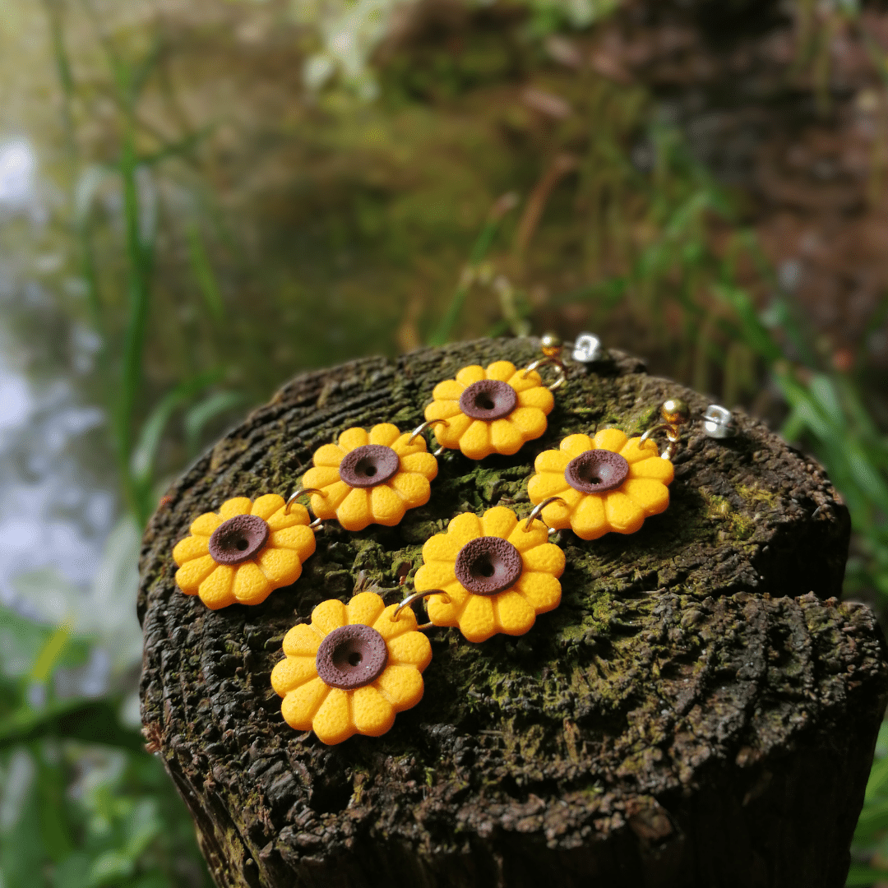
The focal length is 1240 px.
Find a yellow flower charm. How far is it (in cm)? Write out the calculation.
Location: (352, 668)
Opposite edges: (282, 714), (415, 626)
Span in the image = √((415 - 282)² + (714 - 626)²) = 159 px
Actual span ≈ 1.7 cm
Depth = focal length × actual span / span in the image = 1240 × 1.7 / 159 = 13.3 cm
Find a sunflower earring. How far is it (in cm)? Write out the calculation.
Location: (243, 551)
Opposite edges: (176, 580), (318, 522)
Span in the image = √((318 - 176)² + (580 - 522)²) = 153 px
Actual span ≈ 1.8 cm
Depth = focal length × actual span / span in the image = 1240 × 1.8 / 153 = 14.6 cm
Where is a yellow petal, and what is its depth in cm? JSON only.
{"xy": [333, 719], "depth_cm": 13.0}
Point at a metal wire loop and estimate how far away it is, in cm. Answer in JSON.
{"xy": [417, 598], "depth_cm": 14.0}
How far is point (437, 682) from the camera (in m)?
0.135
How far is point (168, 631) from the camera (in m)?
0.143
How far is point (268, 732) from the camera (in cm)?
13.3
